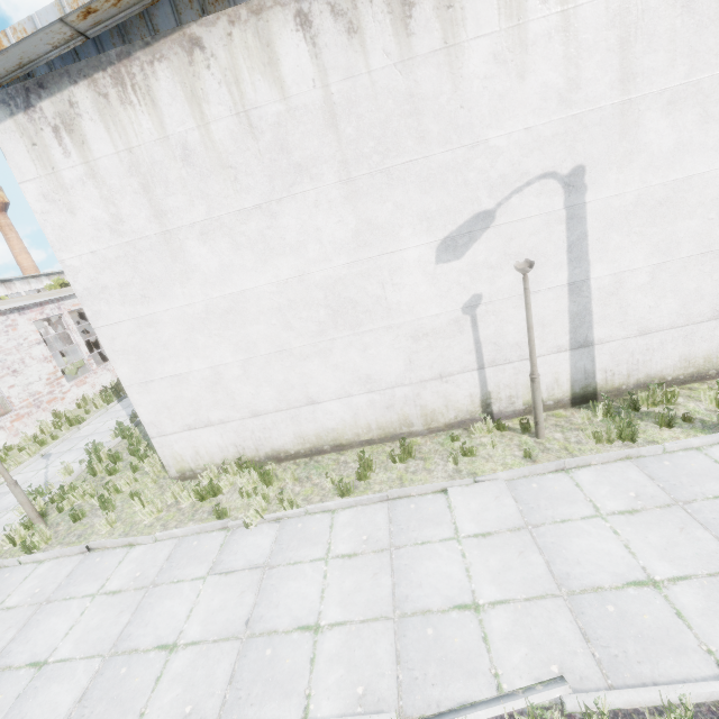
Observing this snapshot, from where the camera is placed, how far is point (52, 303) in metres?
17.2

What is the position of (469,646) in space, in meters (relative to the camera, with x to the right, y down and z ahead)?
(1.20, 3.15, 3.95)

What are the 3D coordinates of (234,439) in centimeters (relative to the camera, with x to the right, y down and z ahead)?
(-283, 182, 812)

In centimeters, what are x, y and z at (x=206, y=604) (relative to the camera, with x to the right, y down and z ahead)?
(-223, 357, 523)

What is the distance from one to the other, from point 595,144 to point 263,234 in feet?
19.0

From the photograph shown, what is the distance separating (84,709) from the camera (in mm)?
4332

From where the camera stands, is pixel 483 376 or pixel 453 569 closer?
pixel 453 569

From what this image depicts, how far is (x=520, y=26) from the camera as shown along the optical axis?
5.39 meters

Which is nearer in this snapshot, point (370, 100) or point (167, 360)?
point (370, 100)

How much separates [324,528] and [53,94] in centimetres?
848

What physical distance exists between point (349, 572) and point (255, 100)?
747 centimetres

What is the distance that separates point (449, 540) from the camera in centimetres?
525

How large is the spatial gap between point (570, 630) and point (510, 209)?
6038mm

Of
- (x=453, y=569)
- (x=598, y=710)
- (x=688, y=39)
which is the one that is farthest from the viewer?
(x=688, y=39)

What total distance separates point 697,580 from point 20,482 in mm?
15599

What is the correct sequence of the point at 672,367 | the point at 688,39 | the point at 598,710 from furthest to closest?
1. the point at 672,367
2. the point at 688,39
3. the point at 598,710

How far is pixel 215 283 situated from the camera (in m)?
6.91

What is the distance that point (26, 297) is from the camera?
66.9ft

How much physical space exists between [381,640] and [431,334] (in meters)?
4.91

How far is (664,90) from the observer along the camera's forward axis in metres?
5.60

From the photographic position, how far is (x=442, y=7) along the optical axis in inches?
211

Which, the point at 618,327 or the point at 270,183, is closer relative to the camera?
the point at 270,183

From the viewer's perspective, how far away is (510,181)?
612cm
